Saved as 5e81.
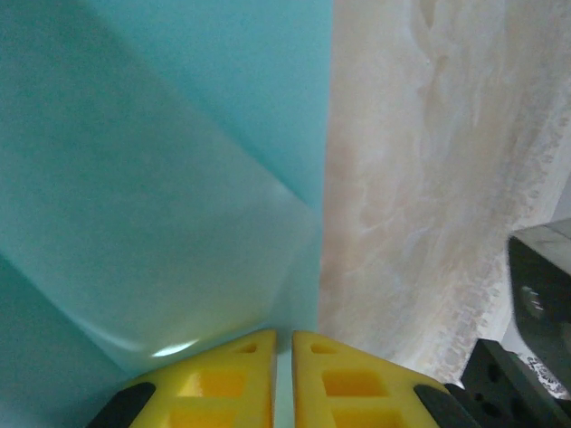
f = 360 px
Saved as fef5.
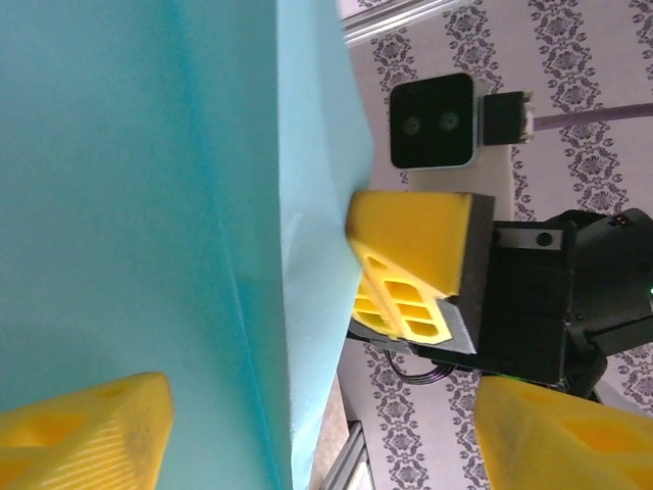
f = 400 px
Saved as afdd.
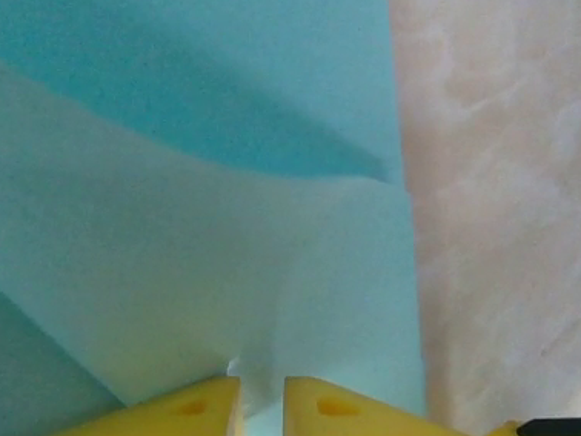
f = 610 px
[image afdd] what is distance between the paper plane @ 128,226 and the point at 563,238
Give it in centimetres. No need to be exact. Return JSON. {"result_cm": 12}
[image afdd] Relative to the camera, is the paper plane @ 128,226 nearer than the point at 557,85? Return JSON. {"result": true}
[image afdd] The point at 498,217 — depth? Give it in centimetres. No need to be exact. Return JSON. {"result_cm": 13}
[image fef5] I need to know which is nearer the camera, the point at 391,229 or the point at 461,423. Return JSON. {"result": "point at 391,229"}
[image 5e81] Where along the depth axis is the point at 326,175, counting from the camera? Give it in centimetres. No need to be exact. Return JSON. {"result_cm": 9}
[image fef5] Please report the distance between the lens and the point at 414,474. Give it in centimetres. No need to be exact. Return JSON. {"result_cm": 72}
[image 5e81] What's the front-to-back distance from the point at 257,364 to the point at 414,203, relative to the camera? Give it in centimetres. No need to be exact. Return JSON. {"result_cm": 6}
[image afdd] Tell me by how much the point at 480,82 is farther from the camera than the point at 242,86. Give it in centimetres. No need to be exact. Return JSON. {"result_cm": 3}
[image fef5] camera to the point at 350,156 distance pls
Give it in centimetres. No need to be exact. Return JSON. {"result_cm": 11}
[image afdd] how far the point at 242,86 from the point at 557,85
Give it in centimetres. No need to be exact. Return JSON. {"result_cm": 8}
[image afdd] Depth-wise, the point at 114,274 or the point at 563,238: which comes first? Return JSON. {"result": "point at 114,274"}
